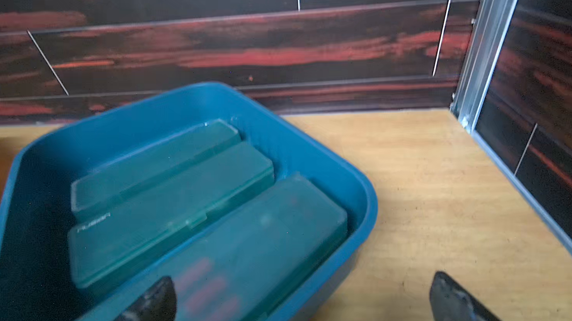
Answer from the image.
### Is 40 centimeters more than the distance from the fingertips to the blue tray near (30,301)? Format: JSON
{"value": true}

